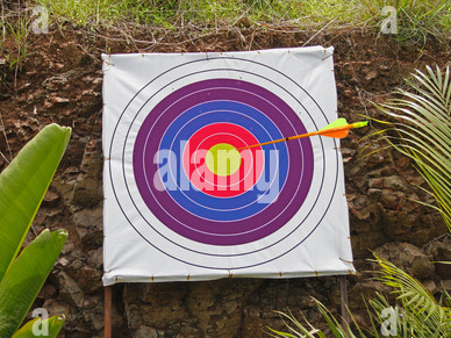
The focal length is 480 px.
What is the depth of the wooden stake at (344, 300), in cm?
211.3
